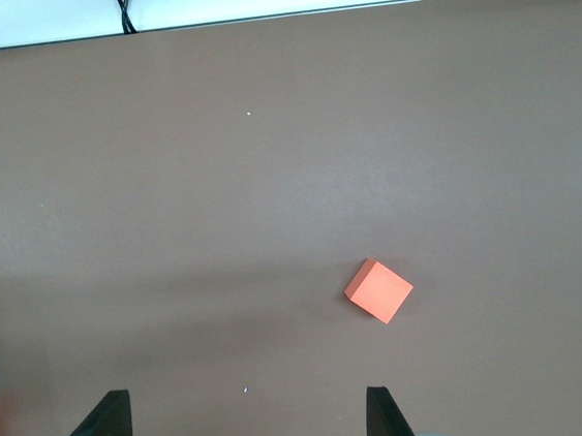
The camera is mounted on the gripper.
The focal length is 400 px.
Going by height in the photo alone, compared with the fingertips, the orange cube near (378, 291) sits higher.
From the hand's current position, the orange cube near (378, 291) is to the right.
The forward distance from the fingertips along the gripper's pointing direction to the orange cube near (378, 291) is 14.0 in.
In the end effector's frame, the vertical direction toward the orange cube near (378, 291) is down.
